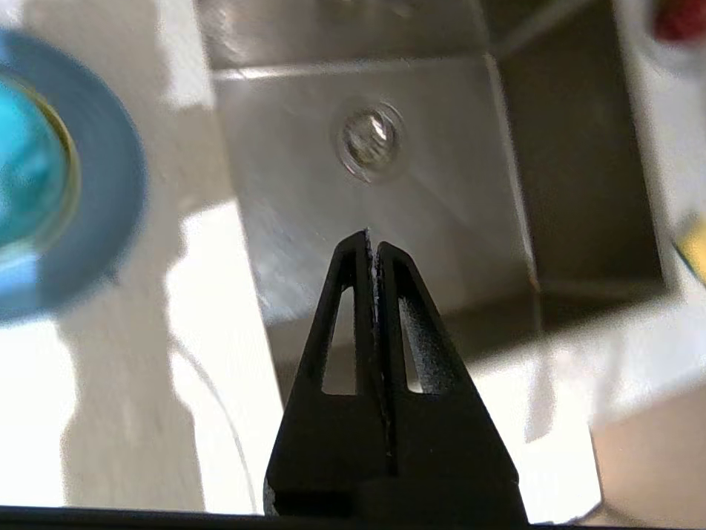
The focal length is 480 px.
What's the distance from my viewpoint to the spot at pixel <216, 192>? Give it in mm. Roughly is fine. 384 millimeters
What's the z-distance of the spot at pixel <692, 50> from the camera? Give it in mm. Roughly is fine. 611 millimeters
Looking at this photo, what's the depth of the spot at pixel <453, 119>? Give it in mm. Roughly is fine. 771 millimeters
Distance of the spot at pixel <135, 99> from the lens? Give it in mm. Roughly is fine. 365 millimeters
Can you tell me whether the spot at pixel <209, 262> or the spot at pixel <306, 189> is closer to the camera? The spot at pixel <209, 262>
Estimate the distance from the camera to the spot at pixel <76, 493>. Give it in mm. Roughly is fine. 316 millimeters
